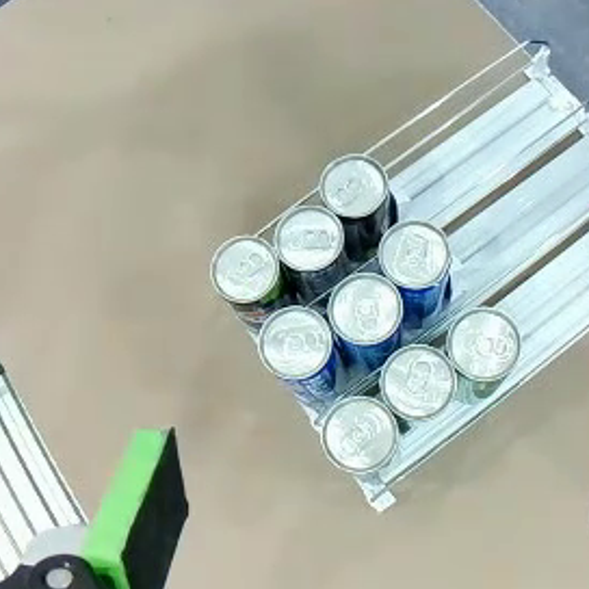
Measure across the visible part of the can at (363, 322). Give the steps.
Real size ≈ 4.6 cm
Edge pixels: (332, 322), (399, 322)
Size in pixels = 399 − 332 = 67 px
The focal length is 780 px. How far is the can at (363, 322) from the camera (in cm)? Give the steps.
Depth = focal length × real size / size in pixels = 780 × 4.6 / 67 = 53.6 cm
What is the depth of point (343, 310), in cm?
53.4
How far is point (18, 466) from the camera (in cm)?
77.4
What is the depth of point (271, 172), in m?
0.727
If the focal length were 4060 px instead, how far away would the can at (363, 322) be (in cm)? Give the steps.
Depth = focal length × real size / size in pixels = 4060 × 4.6 / 67 = 278.7 cm
